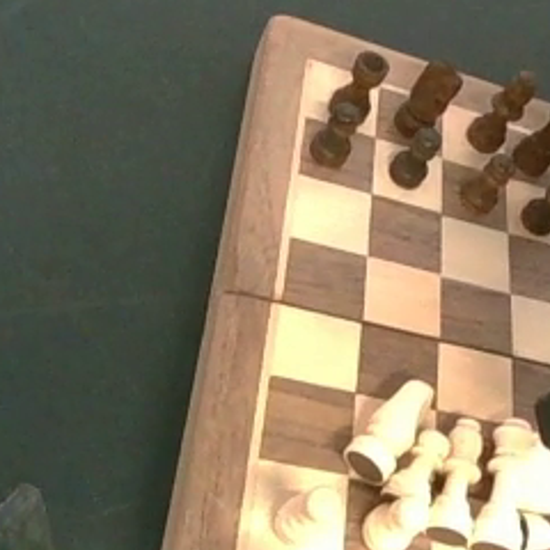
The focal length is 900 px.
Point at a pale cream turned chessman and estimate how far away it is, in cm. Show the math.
Position in the image: (388, 436)
Endpoints: (356, 476), (430, 385)
Apparent size = sqrt((430 - 356)**2 + (476 - 385)**2) = 117 px
Real size ~ 4.0 cm
Distance from the camera = focal length * real size / apparent size = 900 * 4.0 / 117 = 30.8 cm
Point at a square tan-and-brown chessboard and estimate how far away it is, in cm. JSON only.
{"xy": [358, 283], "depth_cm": 33.6}
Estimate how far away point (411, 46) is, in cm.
45.3
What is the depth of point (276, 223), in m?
0.34
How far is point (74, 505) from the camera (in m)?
0.28
